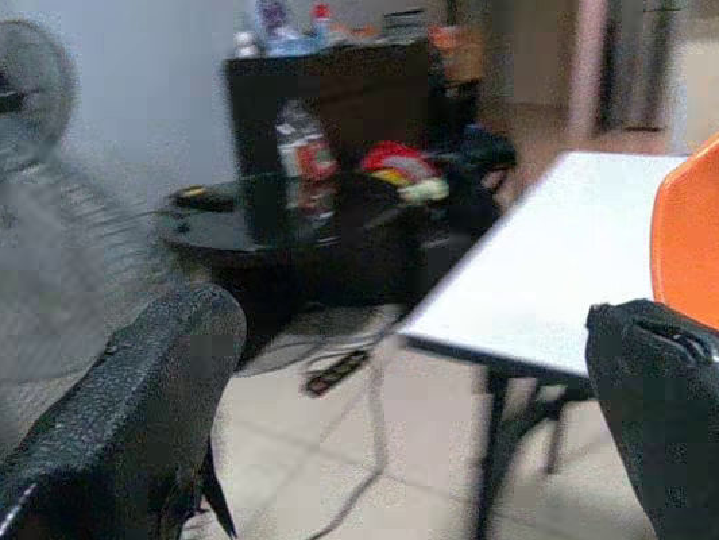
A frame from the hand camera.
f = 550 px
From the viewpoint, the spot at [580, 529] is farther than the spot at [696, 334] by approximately 84.6 cm.
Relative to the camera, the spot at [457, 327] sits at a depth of 41.9 cm.
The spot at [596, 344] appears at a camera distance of 9.4 cm.
